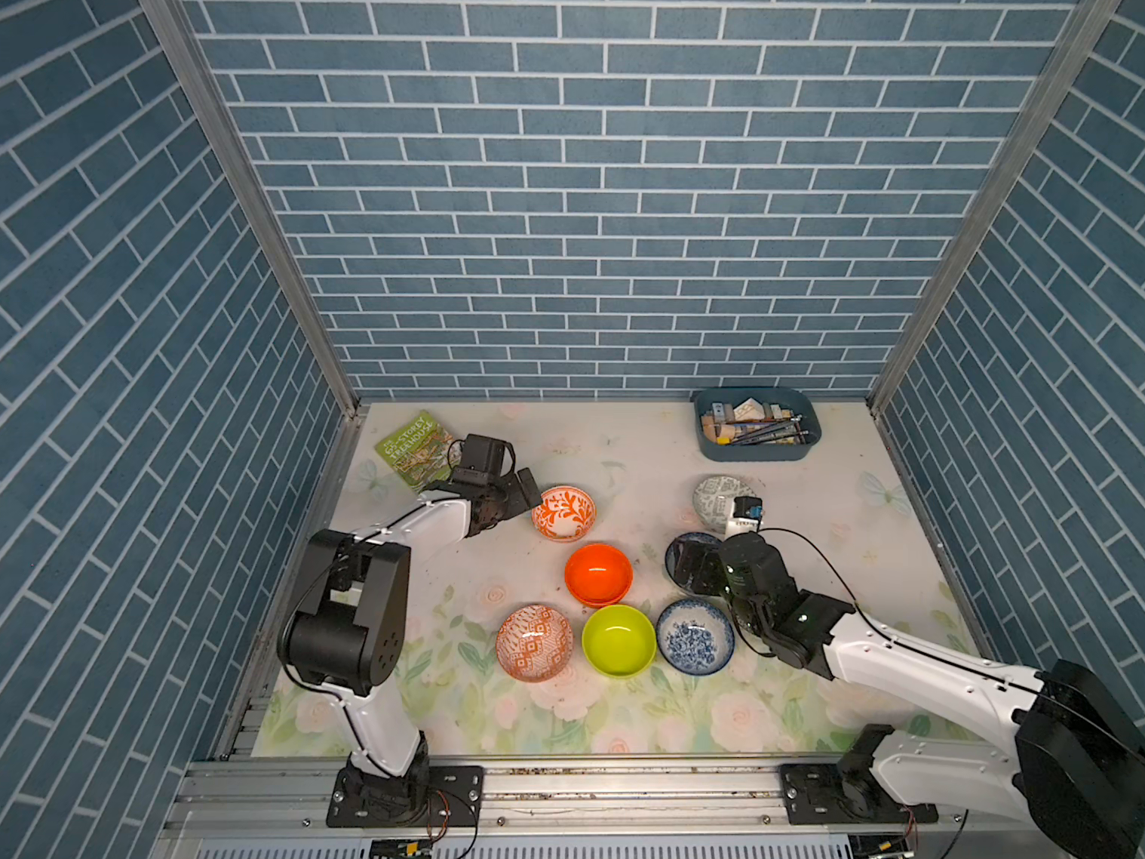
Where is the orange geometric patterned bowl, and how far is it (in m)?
(535, 644), 0.879 m
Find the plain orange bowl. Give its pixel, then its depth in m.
(598, 575), 0.931 m
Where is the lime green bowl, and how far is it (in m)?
(618, 640), 0.884 m
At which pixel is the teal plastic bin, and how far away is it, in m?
(736, 424), 1.163 m
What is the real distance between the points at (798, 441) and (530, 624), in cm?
65.2
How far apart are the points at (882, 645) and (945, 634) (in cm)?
46.0
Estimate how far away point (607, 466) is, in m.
1.13
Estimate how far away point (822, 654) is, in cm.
58.8
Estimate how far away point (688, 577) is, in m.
0.78
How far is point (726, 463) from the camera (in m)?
1.13
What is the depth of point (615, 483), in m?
1.10
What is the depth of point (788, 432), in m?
1.15
